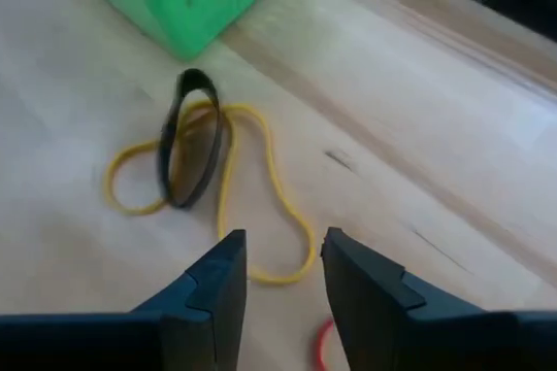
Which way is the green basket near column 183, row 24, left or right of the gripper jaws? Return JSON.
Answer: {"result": "left"}
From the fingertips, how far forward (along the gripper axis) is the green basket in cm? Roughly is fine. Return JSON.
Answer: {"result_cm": 5}
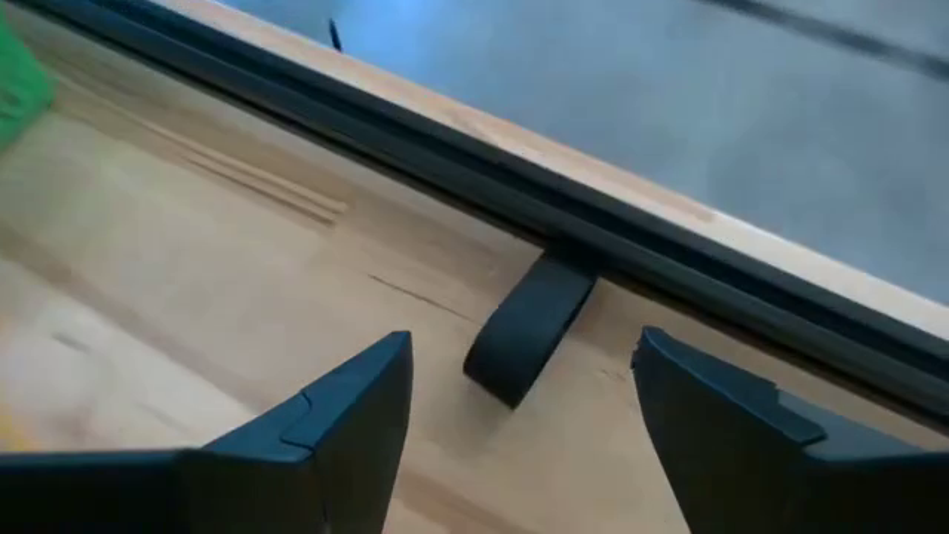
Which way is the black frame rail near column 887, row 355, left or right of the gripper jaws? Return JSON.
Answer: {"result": "right"}
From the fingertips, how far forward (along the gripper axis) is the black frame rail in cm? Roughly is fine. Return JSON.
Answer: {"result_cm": 3}
